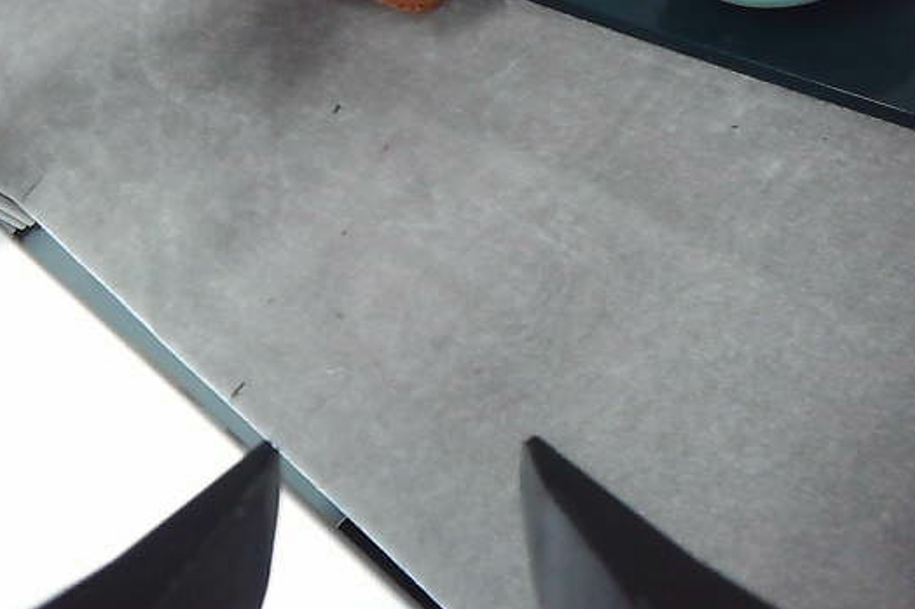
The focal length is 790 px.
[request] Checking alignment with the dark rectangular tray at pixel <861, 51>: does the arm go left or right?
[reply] Right.
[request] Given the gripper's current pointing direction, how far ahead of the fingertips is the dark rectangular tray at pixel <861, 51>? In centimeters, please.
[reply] 22.4 cm.
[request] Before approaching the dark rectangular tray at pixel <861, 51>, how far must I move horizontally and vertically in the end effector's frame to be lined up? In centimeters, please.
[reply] 18.6 cm right and 4.2 cm up.
